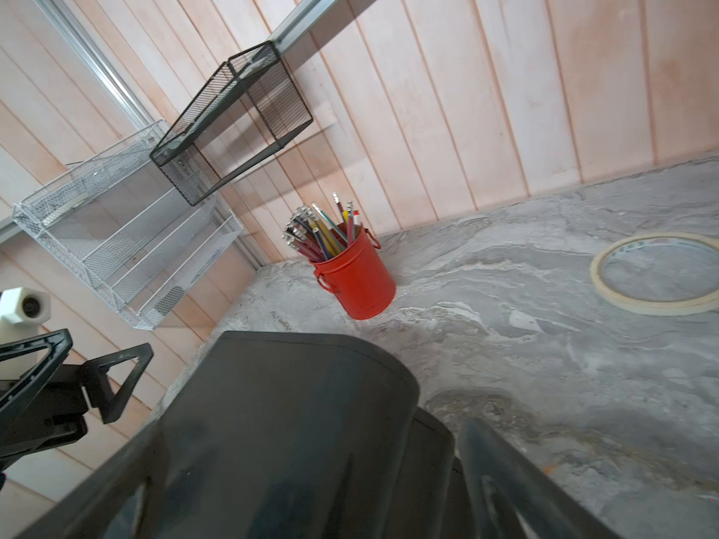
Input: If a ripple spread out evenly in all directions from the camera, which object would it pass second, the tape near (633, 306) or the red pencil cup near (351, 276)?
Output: the red pencil cup
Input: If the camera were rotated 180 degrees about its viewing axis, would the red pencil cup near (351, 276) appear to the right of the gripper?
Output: no
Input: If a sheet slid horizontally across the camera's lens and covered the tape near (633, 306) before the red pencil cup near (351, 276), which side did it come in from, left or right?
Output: right
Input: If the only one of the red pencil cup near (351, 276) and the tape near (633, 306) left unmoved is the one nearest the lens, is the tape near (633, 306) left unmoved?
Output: yes
